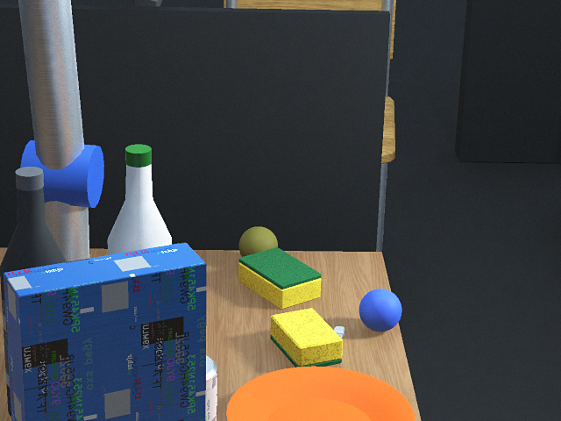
The sponge near column 280, row 278 or the surface at column 104, row 420: which one is farther away from the camera? Use a full sentence. Comparing how far the sponge near column 280, row 278 and the surface at column 104, row 420 are from the camera, the farther is the sponge near column 280, row 278.
At what distance from the camera does the ball near column 379, row 310 appear? Use a full sentence. Relative to the camera, the ball near column 379, row 310 sits at a depth of 1.81 m.
Estimate the distance between the camera and the surface at column 123, row 417. Use a full sentence. The image puts the surface at column 123, row 417 at a depth of 1.39 m.
distance camera the surface at column 312, row 341
Use a full sentence. The depth of the surface at column 312, row 341 is 1.75 m.
From where this photo was taken, how far away is the surface at column 22, row 143? Use a full sentence. Judging by eye, the surface at column 22, row 143 is 2.16 m from the camera.
Please tell me the depth of the surface at column 408, row 413 as seen from the camera. Use a full sentence. The camera is separated from the surface at column 408, row 413 by 1.62 m.
Distance of the surface at column 464, row 86 from the lens? Use a full sentence. Relative to the camera, the surface at column 464, row 86 sits at a depth of 4.27 m.
